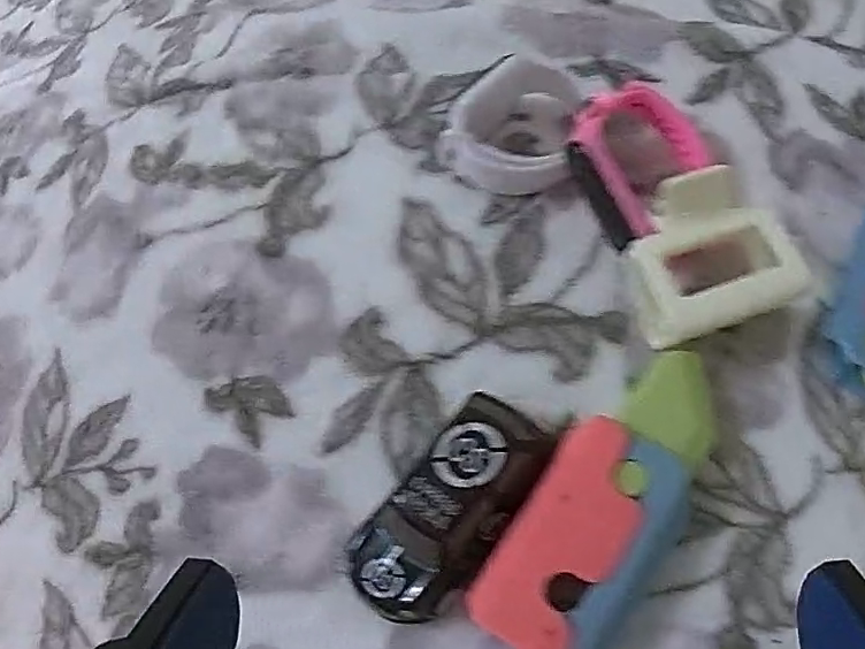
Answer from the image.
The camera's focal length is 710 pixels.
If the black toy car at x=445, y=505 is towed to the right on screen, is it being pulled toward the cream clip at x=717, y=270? yes
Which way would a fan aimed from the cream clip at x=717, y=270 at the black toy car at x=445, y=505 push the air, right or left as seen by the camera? left
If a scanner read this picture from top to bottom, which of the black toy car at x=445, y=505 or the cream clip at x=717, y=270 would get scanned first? the cream clip
